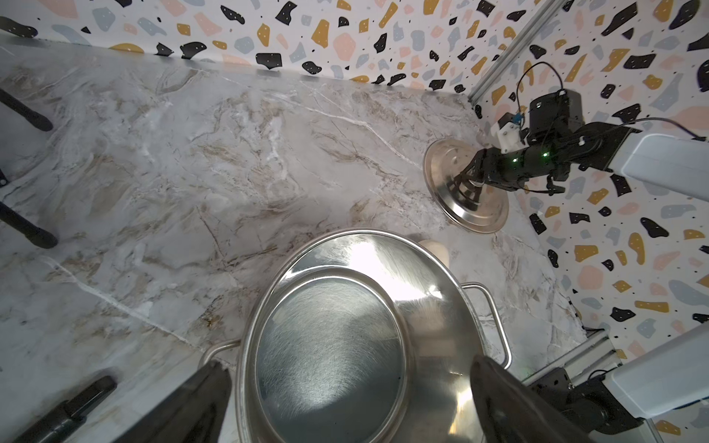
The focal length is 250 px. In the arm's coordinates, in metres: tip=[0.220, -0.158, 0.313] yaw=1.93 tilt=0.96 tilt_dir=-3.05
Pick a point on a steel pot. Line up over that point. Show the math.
Steel pot: at (360, 343)
Spot straight below the gripper: (275, 360)
Gap right in the picture ≈ 0.129 m
Gap up in the picture ≈ 0.021 m
Picture right, in the arm's axes = (cos(yaw), sin(yaw)) = (cos(1.93), sin(1.93)) = (-0.352, 0.936)
Picture up, in the arm's axes = (-sin(yaw), cos(yaw)) = (-0.936, -0.352)
Move = gap right · picture right + gap up · picture up = 0.129 · (-0.352, 0.936) + 0.021 · (-0.936, -0.352) = (-0.065, 0.113) m
Target = tip + move = (0.220, -0.158) + (-0.065, 0.113) = (0.155, -0.045) m
Length of the move = √((-0.065)² + 0.113²) = 0.130 m
Lined up before the move (within 0.02 m)? 0.130 ≥ 0.02, so no
